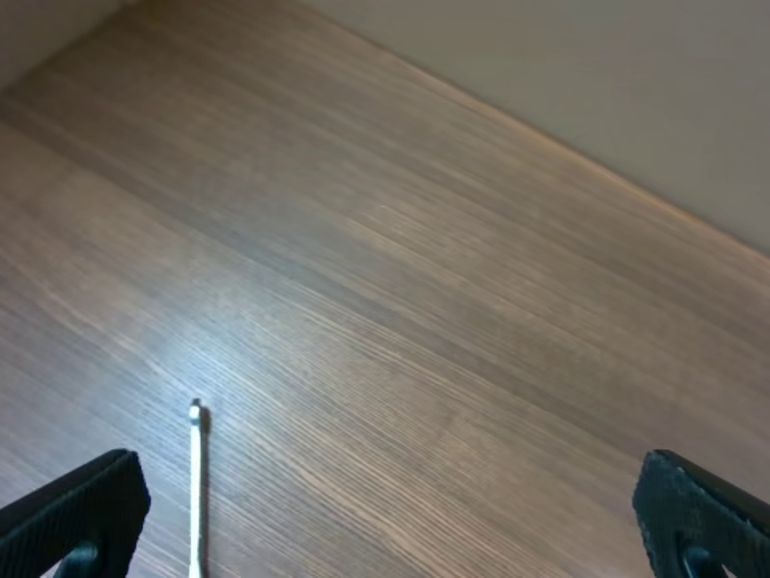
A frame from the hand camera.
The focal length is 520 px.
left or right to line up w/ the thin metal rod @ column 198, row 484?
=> left
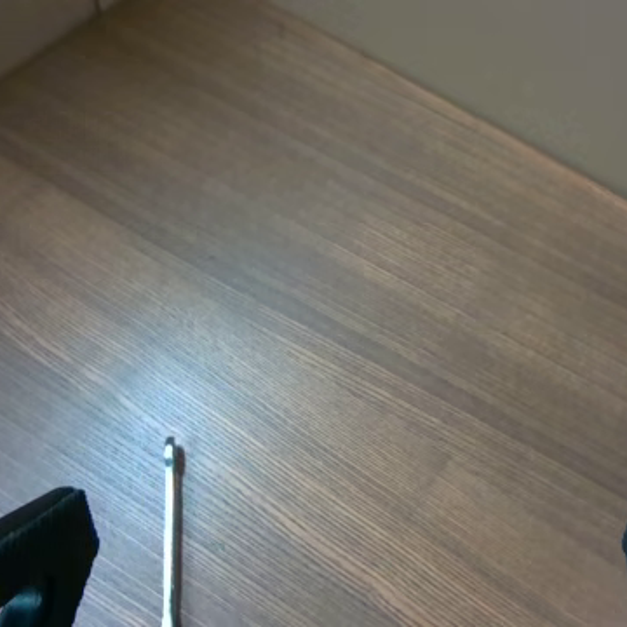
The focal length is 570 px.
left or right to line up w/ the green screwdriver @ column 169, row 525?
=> left
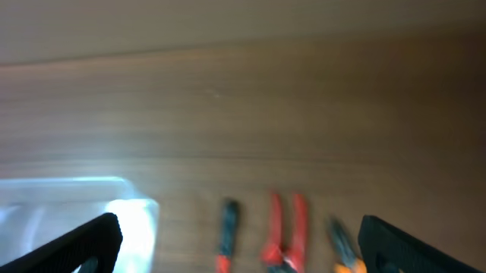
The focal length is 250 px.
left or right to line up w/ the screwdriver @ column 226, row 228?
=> left
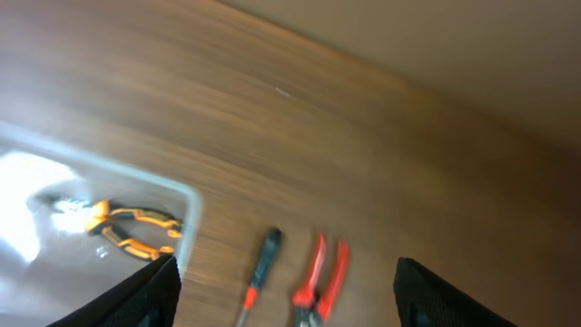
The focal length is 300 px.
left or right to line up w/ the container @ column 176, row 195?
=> left
